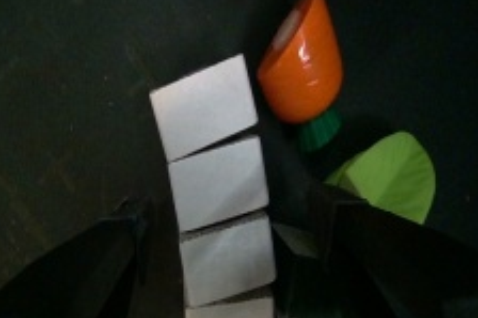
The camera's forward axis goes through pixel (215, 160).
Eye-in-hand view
Q: What is the position of the carrot expressed in the camera frame? Axes: x right, y down, z forward. Answer in cm.
A: [3.6, -3.2, 14.0]
Q: Estimate the offset from the camera to the roll in cm, expressed along x right, y down, z forward.
A: [0.0, -0.1, 13.4]
